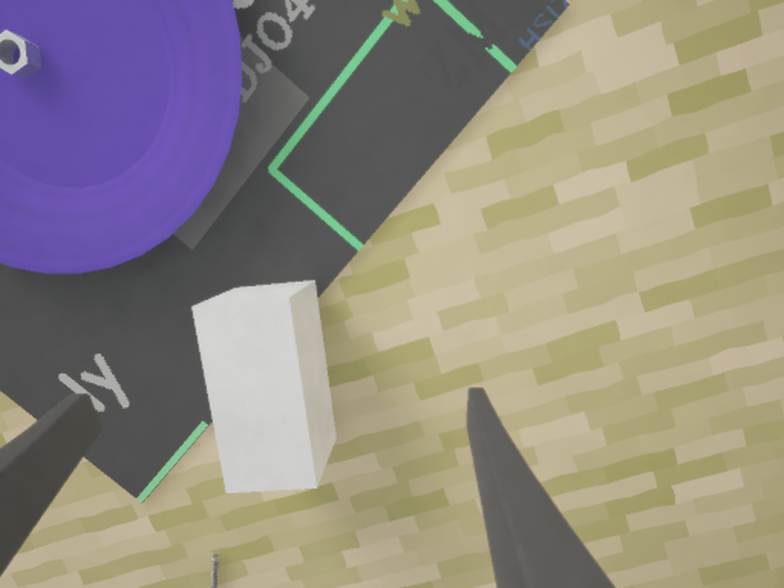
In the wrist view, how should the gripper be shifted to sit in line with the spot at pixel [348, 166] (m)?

right: 0.011, then up: 0.044

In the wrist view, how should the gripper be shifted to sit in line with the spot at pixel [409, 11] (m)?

right: 0.040, then up: 0.107

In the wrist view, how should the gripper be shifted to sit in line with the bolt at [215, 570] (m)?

left: 0.068, then down: 0.168

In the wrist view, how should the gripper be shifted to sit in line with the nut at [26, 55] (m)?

left: 0.131, then up: 0.090

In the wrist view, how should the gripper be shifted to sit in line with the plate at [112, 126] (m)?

left: 0.099, then up: 0.060

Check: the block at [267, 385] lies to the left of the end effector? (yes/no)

yes

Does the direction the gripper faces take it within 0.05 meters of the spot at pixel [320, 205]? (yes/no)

yes

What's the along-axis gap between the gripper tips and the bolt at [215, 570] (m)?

0.062

